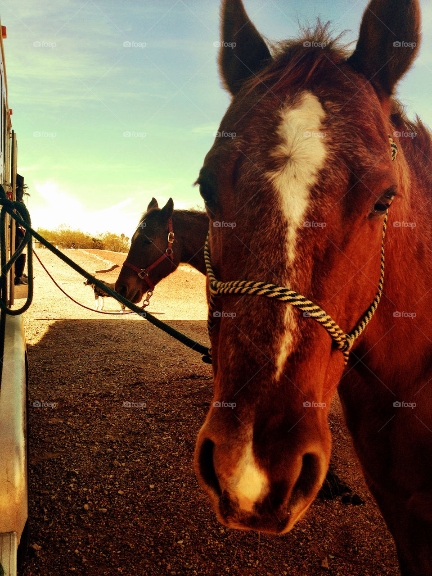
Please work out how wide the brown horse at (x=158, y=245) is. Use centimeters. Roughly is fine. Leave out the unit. 50
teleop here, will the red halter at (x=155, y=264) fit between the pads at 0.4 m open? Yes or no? yes
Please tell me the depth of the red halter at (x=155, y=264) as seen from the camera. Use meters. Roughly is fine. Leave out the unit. 2.60
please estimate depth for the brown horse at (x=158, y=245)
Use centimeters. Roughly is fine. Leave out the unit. 259
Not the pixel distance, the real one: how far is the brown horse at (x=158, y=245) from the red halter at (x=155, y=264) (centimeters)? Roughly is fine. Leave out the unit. 11
